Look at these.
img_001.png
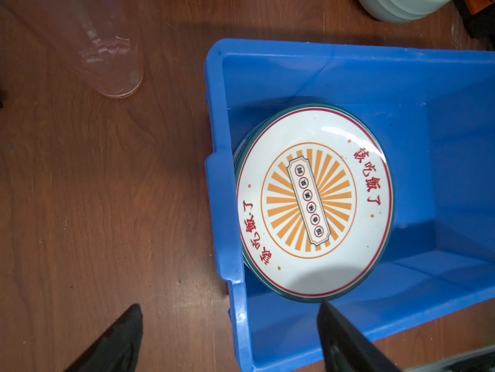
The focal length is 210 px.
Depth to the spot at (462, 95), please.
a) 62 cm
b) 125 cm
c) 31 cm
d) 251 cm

c)

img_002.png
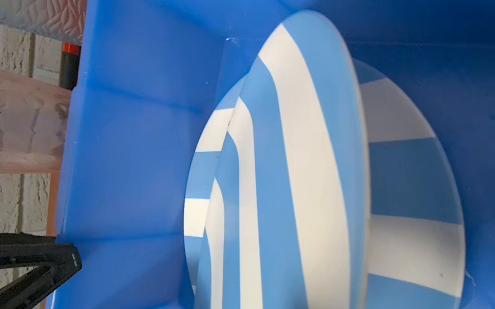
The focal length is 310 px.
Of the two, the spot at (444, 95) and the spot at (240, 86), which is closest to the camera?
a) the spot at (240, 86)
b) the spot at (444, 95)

b)

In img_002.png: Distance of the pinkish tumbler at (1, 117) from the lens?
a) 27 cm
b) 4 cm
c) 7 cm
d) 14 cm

a)

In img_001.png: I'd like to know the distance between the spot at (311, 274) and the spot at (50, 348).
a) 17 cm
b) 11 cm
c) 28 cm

c)

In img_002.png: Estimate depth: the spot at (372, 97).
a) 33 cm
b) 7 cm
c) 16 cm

c)

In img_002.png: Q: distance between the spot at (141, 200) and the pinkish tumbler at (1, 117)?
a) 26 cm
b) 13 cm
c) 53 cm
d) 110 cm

b)

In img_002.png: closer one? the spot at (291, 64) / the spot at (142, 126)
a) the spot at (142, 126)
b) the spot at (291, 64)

b)

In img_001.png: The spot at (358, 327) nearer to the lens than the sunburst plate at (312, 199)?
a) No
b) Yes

b)

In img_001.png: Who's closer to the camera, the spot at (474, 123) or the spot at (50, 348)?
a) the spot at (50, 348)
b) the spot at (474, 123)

a)

